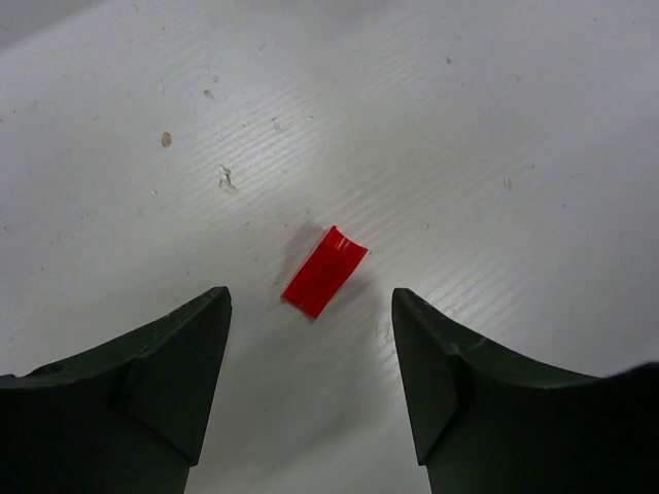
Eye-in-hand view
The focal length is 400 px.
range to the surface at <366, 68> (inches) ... 6.7
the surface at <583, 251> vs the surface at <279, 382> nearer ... surface at <279, 382>
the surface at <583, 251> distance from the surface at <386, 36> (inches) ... 5.1
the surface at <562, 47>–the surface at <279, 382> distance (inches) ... 7.8
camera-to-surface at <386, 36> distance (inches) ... 6.8
